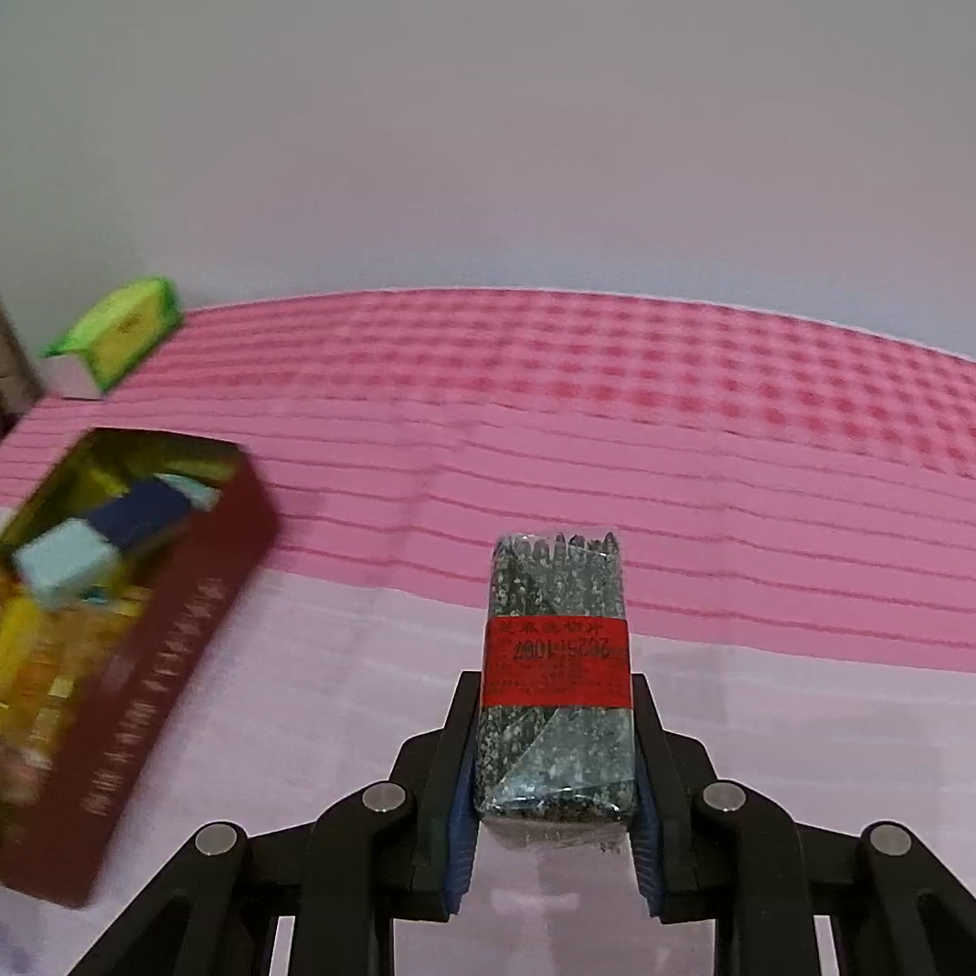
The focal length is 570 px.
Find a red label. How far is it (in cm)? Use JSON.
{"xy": [535, 661], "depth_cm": 9.7}
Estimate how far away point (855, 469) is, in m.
0.274
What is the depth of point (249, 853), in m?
0.062
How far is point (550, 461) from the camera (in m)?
0.286
